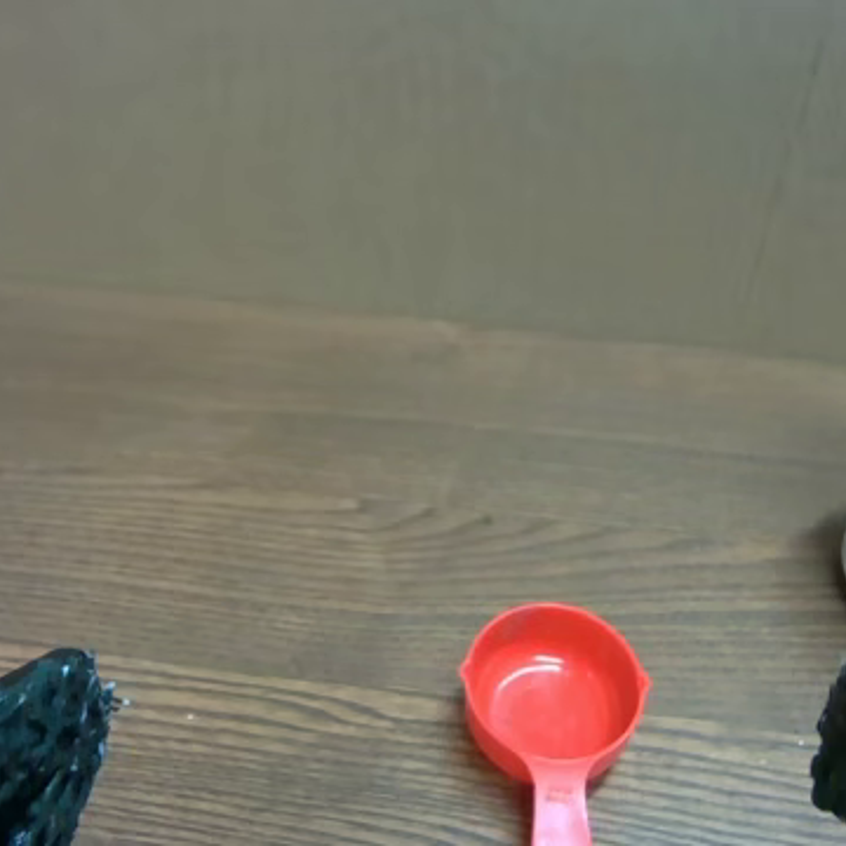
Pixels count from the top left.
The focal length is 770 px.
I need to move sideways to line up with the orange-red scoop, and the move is 3 cm right.
